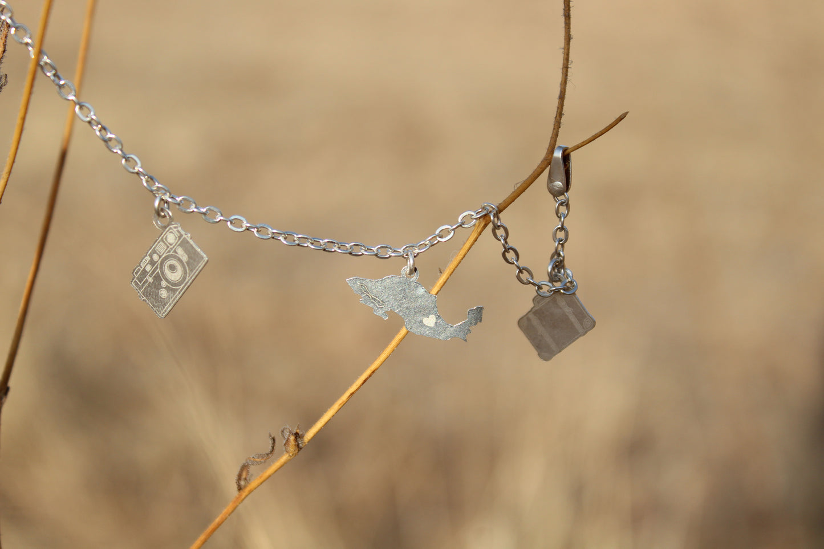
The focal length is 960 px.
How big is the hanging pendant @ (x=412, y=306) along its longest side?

20 mm.

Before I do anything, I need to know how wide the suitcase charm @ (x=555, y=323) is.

11 mm.

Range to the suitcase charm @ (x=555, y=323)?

160 mm.

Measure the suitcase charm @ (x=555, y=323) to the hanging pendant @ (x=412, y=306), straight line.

27 mm.

